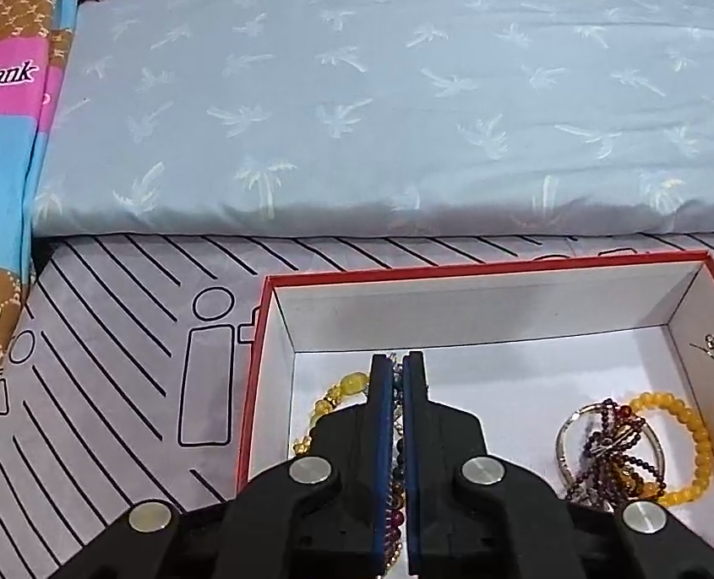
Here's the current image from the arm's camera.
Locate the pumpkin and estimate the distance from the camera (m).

The camera can't see the pumpkin from here.

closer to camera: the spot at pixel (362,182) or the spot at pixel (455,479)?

The spot at pixel (455,479), I think.

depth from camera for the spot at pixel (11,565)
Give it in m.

The depth is 0.206 metres.

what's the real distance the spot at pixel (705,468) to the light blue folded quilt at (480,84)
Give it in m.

roughly 0.323 metres

